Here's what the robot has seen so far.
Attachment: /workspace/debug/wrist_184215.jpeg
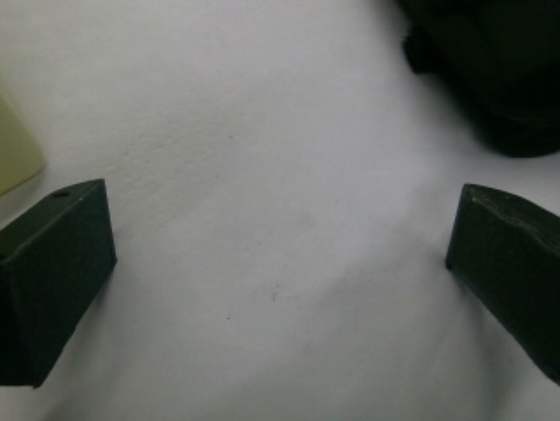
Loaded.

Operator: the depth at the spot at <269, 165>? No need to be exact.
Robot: 112 millimetres
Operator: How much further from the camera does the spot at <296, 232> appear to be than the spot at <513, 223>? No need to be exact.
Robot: 29 millimetres
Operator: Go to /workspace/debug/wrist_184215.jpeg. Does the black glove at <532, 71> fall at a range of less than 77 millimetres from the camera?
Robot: No
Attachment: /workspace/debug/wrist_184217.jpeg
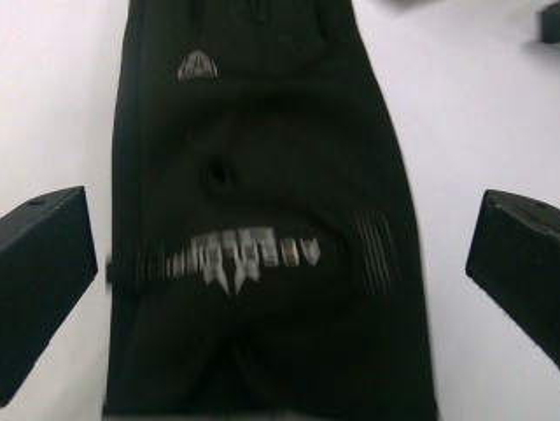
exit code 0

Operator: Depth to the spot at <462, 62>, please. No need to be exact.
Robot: 208 millimetres
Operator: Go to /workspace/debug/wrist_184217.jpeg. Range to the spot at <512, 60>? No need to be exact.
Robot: 214 millimetres
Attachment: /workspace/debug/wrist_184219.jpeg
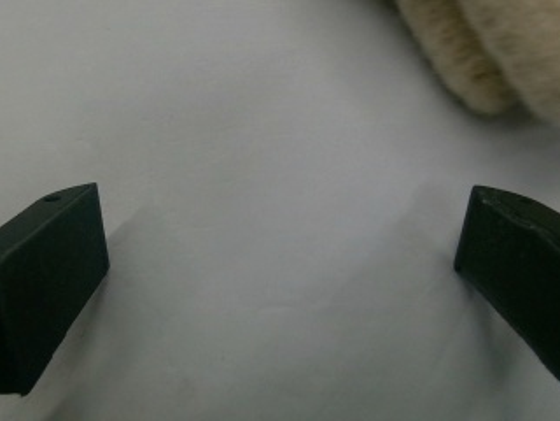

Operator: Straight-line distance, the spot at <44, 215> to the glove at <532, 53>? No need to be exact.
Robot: 123 millimetres
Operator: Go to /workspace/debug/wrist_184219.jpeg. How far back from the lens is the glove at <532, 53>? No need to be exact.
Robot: 103 millimetres
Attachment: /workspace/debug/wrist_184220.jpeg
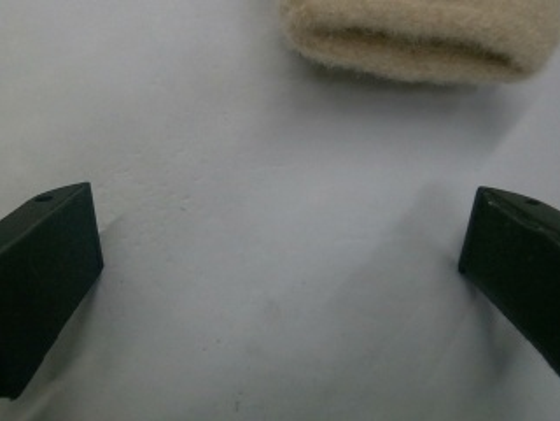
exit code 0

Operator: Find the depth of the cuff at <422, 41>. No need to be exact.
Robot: 104 millimetres
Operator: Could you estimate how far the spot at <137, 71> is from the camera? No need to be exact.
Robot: 119 millimetres
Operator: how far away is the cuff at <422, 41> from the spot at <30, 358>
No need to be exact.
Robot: 116 millimetres
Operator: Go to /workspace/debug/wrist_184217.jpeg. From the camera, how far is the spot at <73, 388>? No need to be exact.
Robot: 122 millimetres
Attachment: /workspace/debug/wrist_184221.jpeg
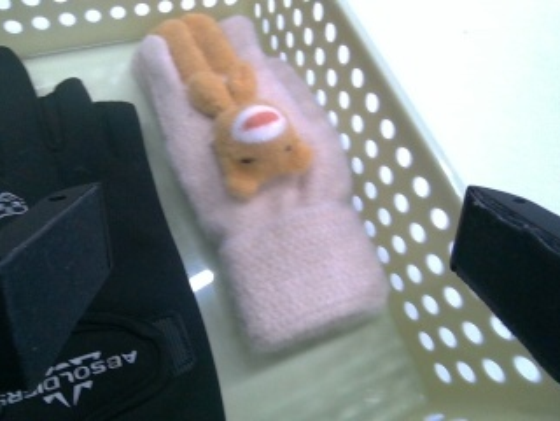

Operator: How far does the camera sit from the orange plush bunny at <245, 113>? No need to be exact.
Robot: 168 millimetres
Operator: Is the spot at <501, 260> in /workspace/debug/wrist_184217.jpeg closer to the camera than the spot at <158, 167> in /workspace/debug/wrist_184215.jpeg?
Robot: Yes
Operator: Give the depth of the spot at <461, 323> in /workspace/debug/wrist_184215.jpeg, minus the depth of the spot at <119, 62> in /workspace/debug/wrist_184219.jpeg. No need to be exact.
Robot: -30 millimetres
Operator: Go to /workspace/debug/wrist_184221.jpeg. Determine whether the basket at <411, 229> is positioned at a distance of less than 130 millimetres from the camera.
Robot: No
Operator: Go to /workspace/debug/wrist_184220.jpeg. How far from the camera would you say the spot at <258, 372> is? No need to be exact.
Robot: 87 millimetres
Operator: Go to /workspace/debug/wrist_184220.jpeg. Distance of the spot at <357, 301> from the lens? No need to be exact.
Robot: 96 millimetres
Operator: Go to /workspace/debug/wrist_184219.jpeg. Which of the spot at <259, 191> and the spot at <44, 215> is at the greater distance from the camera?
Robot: The spot at <259, 191>
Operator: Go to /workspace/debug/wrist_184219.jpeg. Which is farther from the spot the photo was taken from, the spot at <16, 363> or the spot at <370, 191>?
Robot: The spot at <370, 191>
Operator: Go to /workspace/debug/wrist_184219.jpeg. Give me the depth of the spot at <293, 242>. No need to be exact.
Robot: 103 millimetres
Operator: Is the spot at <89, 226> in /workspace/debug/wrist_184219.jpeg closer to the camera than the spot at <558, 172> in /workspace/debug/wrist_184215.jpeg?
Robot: Yes
